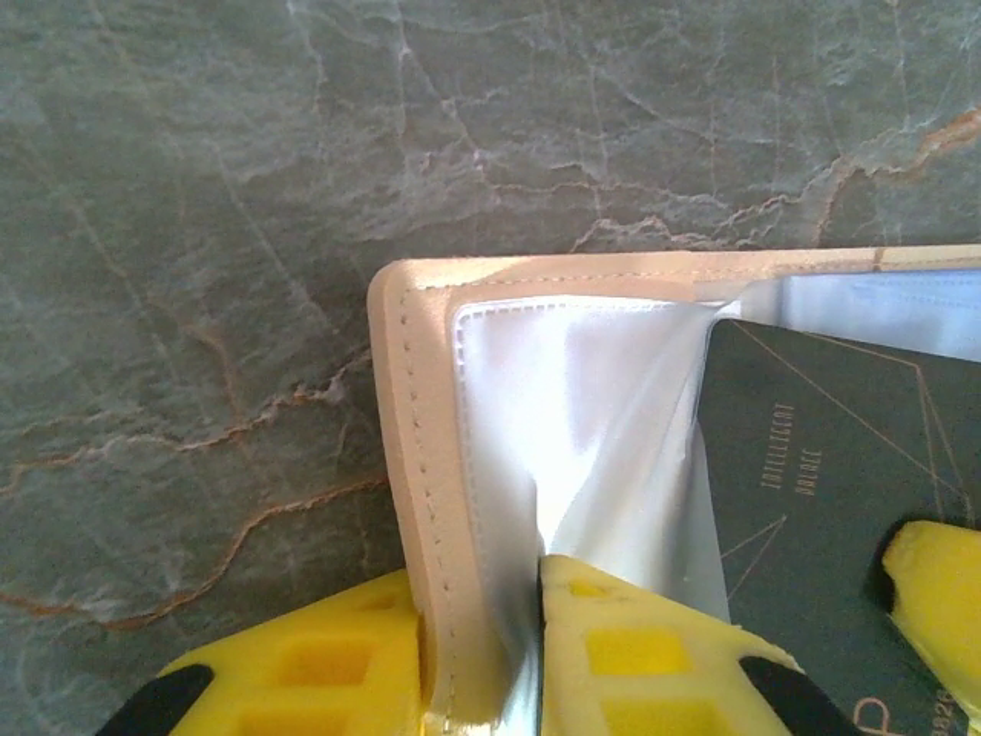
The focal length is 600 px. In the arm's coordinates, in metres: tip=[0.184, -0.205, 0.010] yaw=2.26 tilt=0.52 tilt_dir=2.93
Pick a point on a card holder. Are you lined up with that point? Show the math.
Card holder: pixel (416, 462)
Going straight down, the gripper lands at: (490, 592)
Error right in the image: about -0.014 m
Error up in the image: about 0.026 m
Image right, in the arm's axes = (cos(yaw), sin(yaw)) = (cos(2.26), sin(2.26)) = (-0.636, 0.772)
Image up, in the arm's axes = (-sin(yaw), cos(yaw)) = (-0.772, -0.636)
Move = error right * image right + error up * image up = -0.014 * (-0.636, 0.772) + 0.026 * (-0.772, -0.636) = (-0.011, -0.027) m
New position = tip + move = (0.184, -0.205) + (-0.011, -0.027) = (0.173, -0.232) m
Length of the move = sqrt((-0.011)^2 + (-0.027)^2) = 0.029 m
Lined up (within 0.02 m)? 0.029 >= 0.02, so no
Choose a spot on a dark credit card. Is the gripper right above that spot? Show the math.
Dark credit card: pixel (813, 477)
Going straight down, the gripper lands at: (490, 592)
Error right in the image: about 0.055 m
Error up in the image: about 0.014 m
Image right, in the arm's axes = (cos(yaw), sin(yaw)) = (cos(2.26), sin(2.26)) = (-0.636, 0.772)
Image up, in the arm's axes = (-sin(yaw), cos(yaw)) = (-0.772, -0.636)
Move = error right * image right + error up * image up = 0.055 * (-0.636, 0.772) + 0.014 * (-0.772, -0.636) = (-0.046, 0.034) m
New position = tip + move = (0.184, -0.205) + (-0.046, 0.034) = (0.138, -0.171) m
Length of the move = sqrt((-0.046)^2 + 0.034^2) = 0.057 m
Lined up (within 0.02 m)? 0.057 >= 0.02, so no
